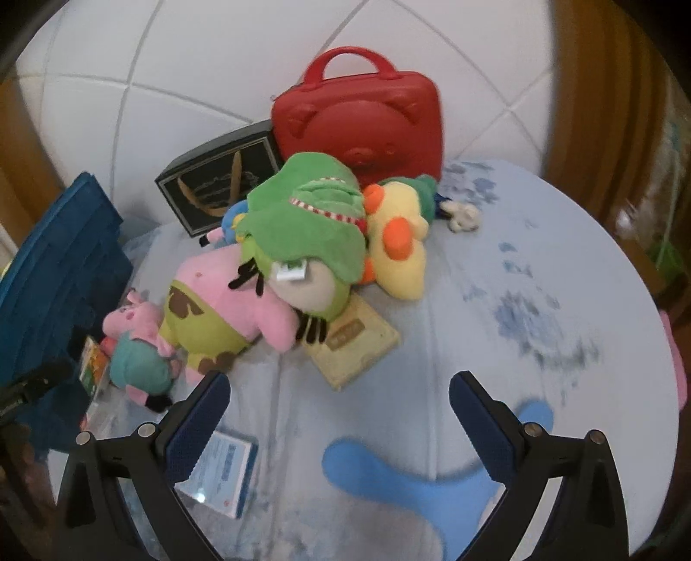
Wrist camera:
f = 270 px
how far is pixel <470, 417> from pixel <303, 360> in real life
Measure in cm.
26.5 cm
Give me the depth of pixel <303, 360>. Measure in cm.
33.0 cm
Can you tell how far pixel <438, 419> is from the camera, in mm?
254 mm
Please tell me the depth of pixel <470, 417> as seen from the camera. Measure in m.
0.086 m
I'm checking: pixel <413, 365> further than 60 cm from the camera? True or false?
false
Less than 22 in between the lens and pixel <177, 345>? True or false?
true
